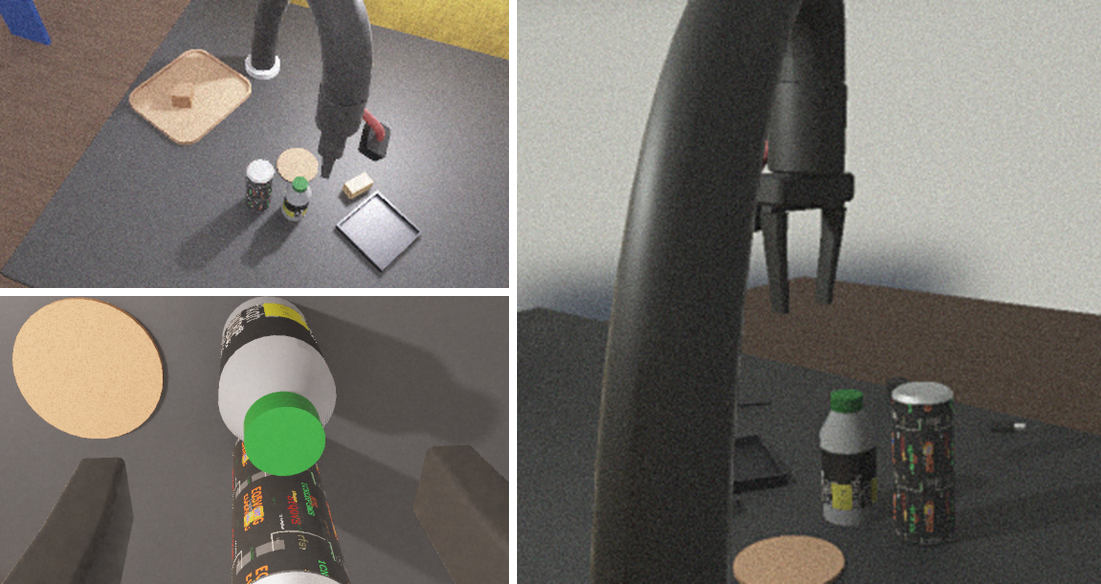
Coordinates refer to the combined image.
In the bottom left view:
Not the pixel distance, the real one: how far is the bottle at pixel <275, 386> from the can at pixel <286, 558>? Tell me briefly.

About 7.2 cm, straight-line.

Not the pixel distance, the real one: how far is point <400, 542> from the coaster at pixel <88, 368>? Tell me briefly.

About 25.4 cm, straight-line.

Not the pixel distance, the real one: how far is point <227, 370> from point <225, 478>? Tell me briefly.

About 13.9 cm, straight-line.

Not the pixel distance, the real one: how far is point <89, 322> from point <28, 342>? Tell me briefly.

About 4.1 cm, straight-line.

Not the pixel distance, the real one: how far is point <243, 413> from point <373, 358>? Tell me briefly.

About 12.9 cm, straight-line.

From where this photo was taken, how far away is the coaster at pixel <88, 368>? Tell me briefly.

The camera is 27.7 cm from the coaster at pixel <88, 368>.

